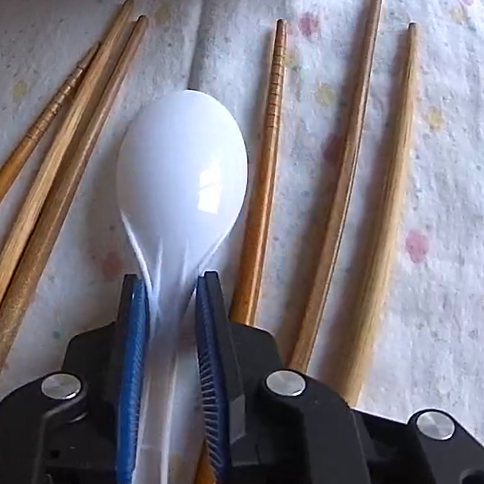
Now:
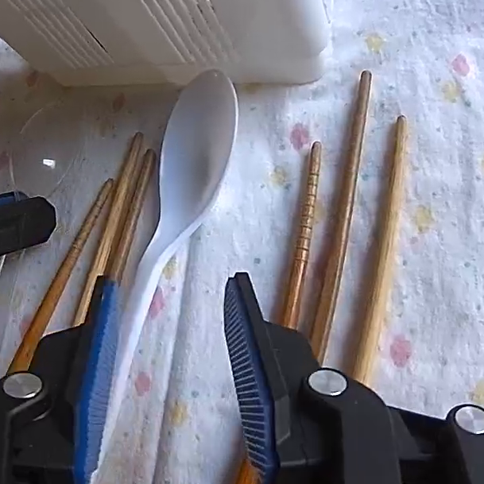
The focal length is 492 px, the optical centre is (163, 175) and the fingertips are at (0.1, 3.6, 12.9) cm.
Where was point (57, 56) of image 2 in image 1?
out of view
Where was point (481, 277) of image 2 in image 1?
out of view
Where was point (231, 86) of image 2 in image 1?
out of view
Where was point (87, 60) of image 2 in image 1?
out of view
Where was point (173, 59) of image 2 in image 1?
out of view
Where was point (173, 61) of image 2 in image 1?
out of view
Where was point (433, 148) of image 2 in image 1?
[442, 59]
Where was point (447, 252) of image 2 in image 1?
[459, 153]
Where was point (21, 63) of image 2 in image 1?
out of view
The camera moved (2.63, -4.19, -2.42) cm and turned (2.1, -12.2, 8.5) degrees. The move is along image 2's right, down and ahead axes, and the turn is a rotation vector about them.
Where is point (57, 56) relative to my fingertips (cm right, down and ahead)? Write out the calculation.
Same point in image 1: out of view, so can't triangulate
Depth by eye ~ 20.3 cm
Right of the camera ~ -4.5 cm
Down from the camera ~ -5.1 cm
Offset = (right, down, depth) - fingertips = (-4.5, -5.1, 20.3) - (0.1, 3.6, 12.9) = (-4.6, -8.7, 7.4) cm
Between the fingers? no
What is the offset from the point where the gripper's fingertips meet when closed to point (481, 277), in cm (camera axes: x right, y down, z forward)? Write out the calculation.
Same point in image 1: out of view, so can't triangulate
Depth by eye ~ 12.6 cm
Right of the camera ~ 9.8 cm
Down from the camera ~ 3.2 cm
Offset = (right, down, depth) - fingertips = (9.8, 3.2, 12.6) - (0.1, 3.6, 12.9) = (9.7, -0.4, -0.3) cm
Between the fingers? no
